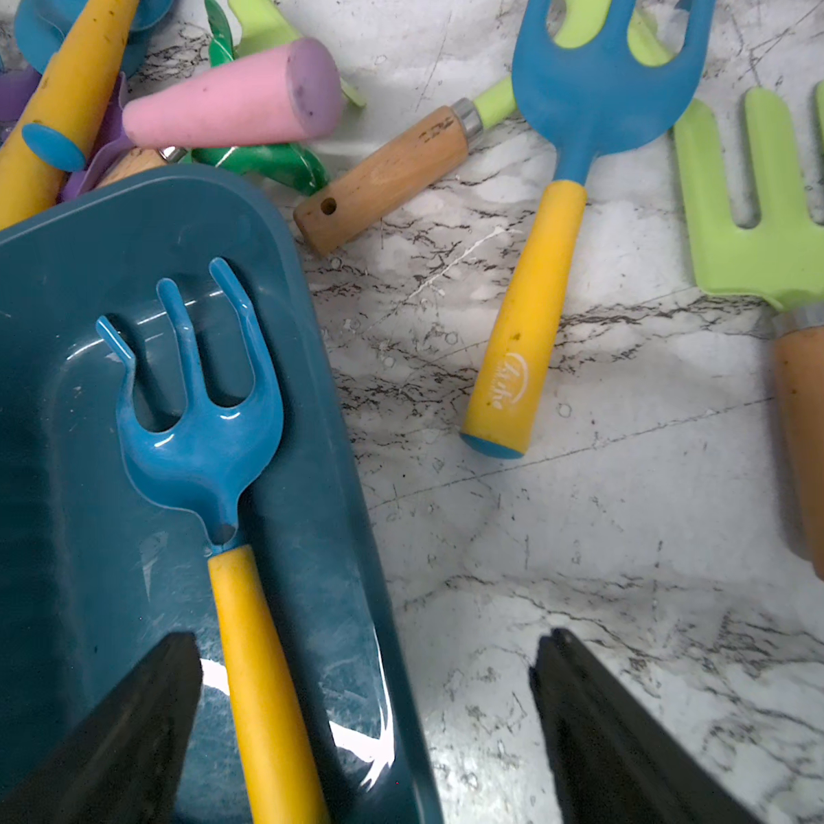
In image terms, is the yellow handle at pixel <509, 384> left of the end effector? (yes/no)

no

what's the side-to-side gap from the fingers to the lime-green rake at pixel <793, 261>
[m]

0.164 to the right

What distance separates the yellow handle at pixel <509, 384> from the camera? [m] Leave out the unit.

0.171

how far is the lime-green rake at pixel <793, 261> in front of gripper along the direction its pointing
[m] Leave out the unit.

0.121

